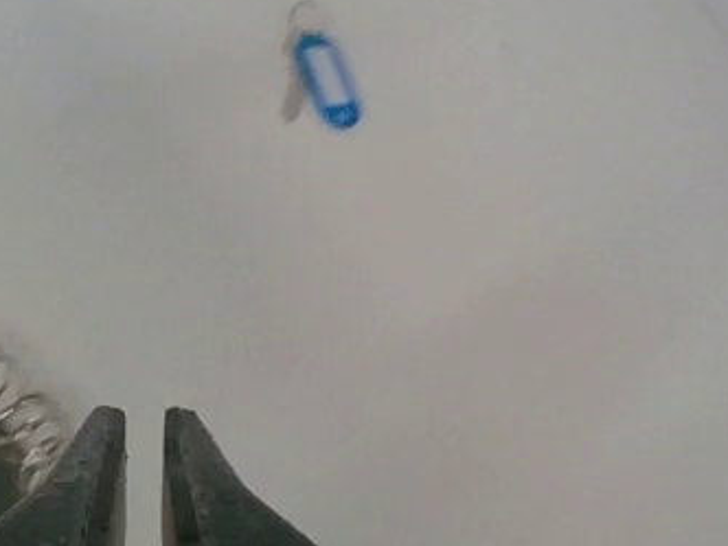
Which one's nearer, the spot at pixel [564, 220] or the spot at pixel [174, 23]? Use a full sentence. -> Between the spot at pixel [564, 220] and the spot at pixel [174, 23], the one more in the foreground is the spot at pixel [174, 23].
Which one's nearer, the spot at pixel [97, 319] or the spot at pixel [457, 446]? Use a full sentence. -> Between the spot at pixel [97, 319] and the spot at pixel [457, 446], the one more in the foreground is the spot at pixel [97, 319].
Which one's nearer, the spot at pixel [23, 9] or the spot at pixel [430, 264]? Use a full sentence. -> Between the spot at pixel [23, 9] and the spot at pixel [430, 264], the one more in the foreground is the spot at pixel [23, 9].
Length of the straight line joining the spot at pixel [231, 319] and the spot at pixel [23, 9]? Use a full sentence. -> The distance from the spot at pixel [231, 319] to the spot at pixel [23, 9] is 15.2 cm.
